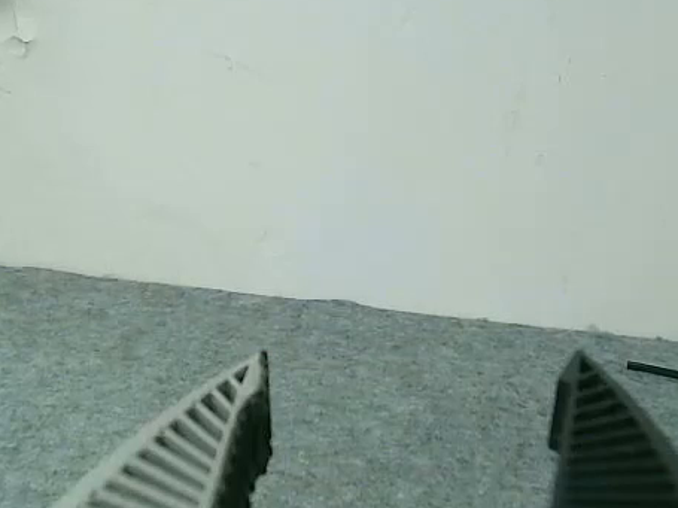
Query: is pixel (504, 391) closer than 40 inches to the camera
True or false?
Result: True.
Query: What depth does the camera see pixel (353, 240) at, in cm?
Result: About 49.5 centimeters from the camera.
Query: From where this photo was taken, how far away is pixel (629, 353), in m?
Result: Maybe 0.462 meters.
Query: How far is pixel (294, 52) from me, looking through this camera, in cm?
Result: 44.6 centimeters or so.
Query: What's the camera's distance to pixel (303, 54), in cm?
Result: Approximately 44.6 centimeters.
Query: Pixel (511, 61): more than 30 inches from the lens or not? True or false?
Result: False.
